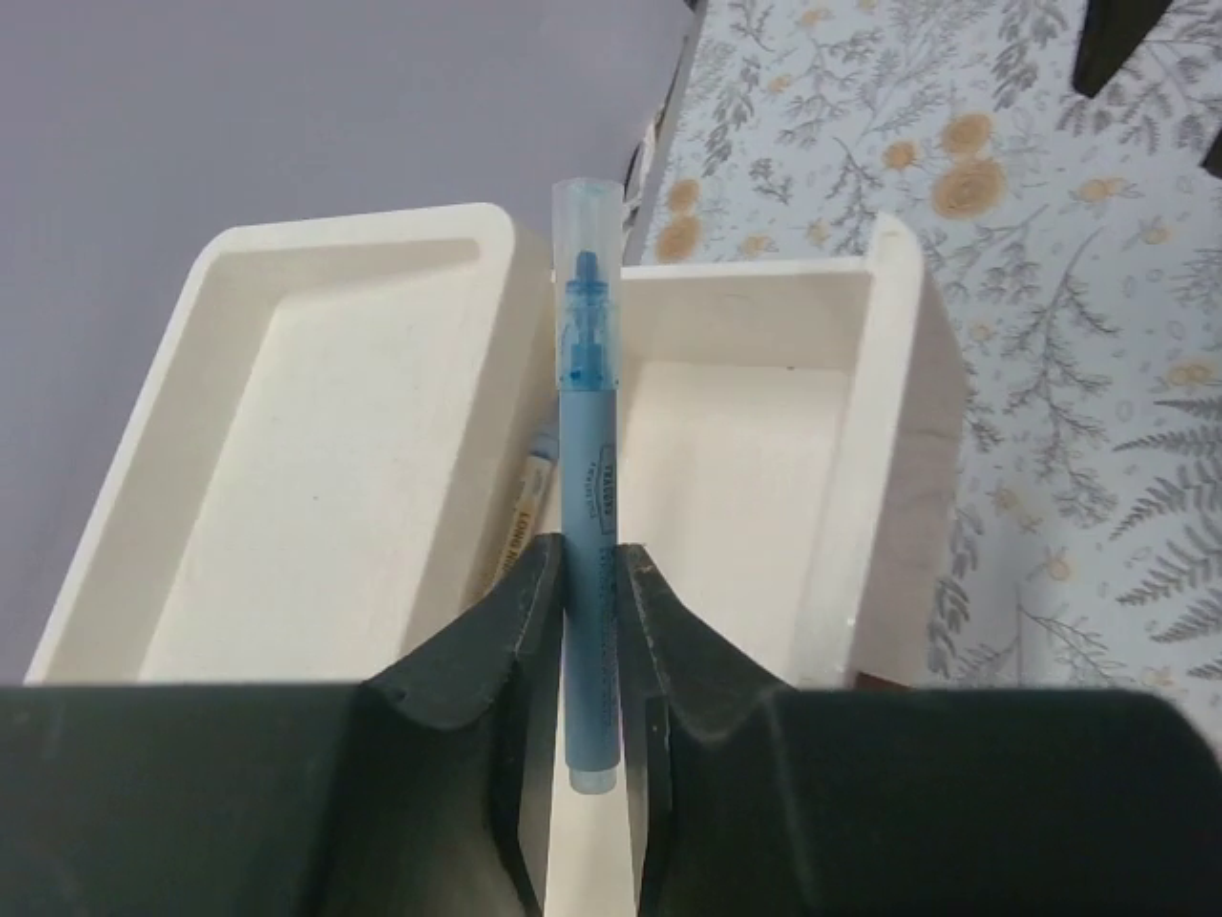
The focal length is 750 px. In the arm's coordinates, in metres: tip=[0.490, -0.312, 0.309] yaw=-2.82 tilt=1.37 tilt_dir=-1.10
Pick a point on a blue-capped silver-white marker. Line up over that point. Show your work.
Blue-capped silver-white marker: pixel (587, 205)
Where the gripper would land: (601, 561)
Offset right in the picture ≈ 0.016 m
Offset up in the picture ≈ 0.064 m
Picture right, in the arm's axes = (cos(yaw), sin(yaw)) = (cos(-2.82), sin(-2.82)) = (-0.949, -0.316)
Picture up, in the arm's axes = (-sin(yaw), cos(yaw)) = (0.316, -0.949)
Move = offset right * picture right + offset up * picture up = 0.016 * (-0.949, -0.316) + 0.064 * (0.316, -0.949) = (0.005, -0.066) m
New position = tip + move = (0.490, -0.312) + (0.005, -0.066) = (0.495, -0.378) m
Length of the move = sqrt(0.005^2 + (-0.066)^2) = 0.066 m
Already lined up (within 0.02 m)? 0.066 >= 0.02, so no
